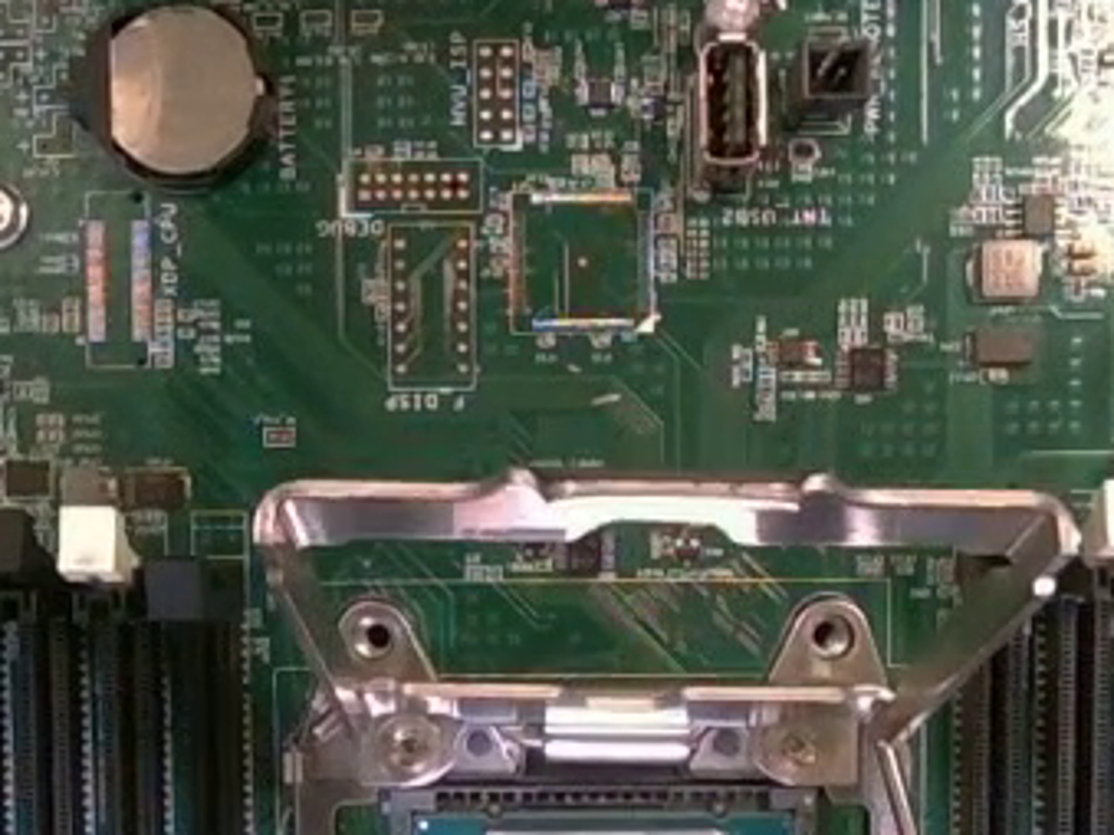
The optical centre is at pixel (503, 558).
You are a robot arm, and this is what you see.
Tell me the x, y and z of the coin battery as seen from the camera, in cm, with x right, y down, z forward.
(-3.9, -5.5, 15.4)
